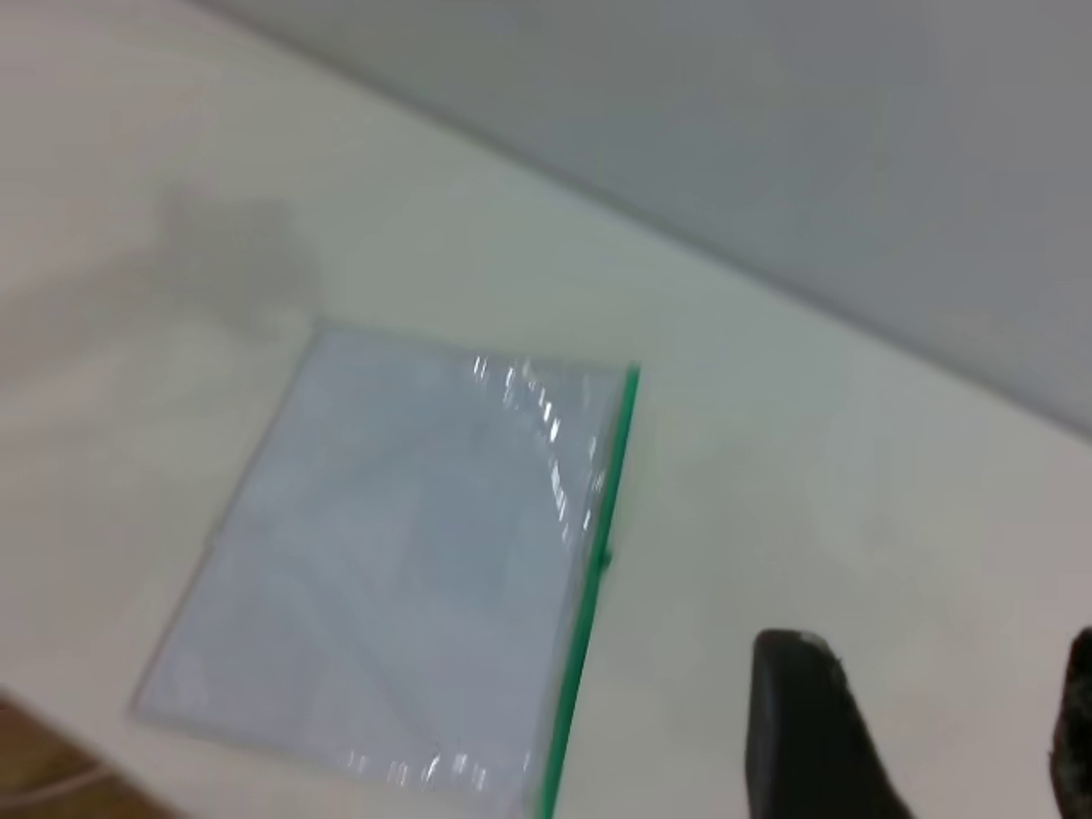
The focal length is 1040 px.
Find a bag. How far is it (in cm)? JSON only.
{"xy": [410, 563], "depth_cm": 64.6}
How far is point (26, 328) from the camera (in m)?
0.72
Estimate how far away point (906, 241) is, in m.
0.68
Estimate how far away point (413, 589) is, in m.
0.64
